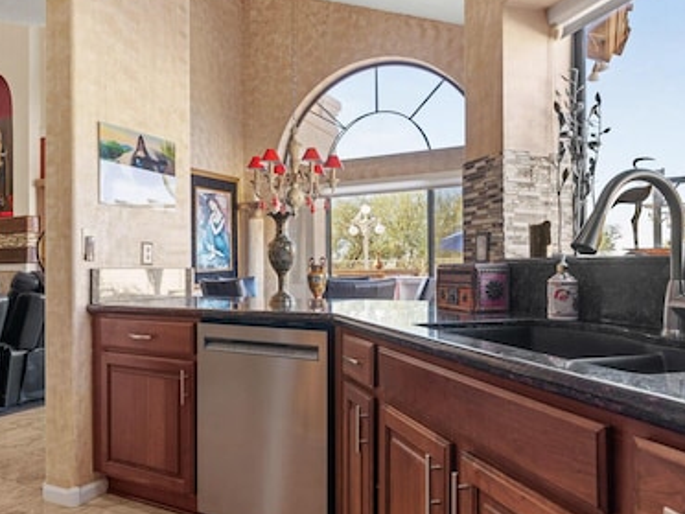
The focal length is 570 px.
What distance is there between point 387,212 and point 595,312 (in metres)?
6.70

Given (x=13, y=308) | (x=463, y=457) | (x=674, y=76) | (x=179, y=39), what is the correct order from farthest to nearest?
(x=13, y=308) > (x=179, y=39) > (x=674, y=76) > (x=463, y=457)

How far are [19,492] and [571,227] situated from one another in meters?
2.85

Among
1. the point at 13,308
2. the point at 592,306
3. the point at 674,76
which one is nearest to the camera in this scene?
the point at 592,306

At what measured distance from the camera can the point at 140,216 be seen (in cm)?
290

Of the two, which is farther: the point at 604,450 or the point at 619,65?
the point at 619,65

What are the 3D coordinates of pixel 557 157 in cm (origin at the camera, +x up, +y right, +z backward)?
(43, 93, -256)

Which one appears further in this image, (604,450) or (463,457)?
(463,457)

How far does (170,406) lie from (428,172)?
5811 millimetres

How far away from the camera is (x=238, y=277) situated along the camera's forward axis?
8234 mm

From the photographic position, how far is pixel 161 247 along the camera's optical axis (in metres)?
3.04

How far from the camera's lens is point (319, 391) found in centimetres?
198

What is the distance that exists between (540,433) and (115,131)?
2.46m

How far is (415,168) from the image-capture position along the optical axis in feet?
25.3

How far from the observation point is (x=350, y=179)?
8.11m

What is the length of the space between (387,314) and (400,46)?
6.24 m

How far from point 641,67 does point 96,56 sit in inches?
93.8

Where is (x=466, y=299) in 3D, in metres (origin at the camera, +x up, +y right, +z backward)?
(-0.16, 0.46, -2.15)

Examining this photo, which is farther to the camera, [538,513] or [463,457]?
[463,457]

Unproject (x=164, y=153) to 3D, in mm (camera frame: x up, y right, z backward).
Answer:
(560, -974, -3078)

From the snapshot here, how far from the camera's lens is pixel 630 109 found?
7.91 feet

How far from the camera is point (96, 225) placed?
2.64 meters

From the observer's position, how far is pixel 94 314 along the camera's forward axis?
2.58m
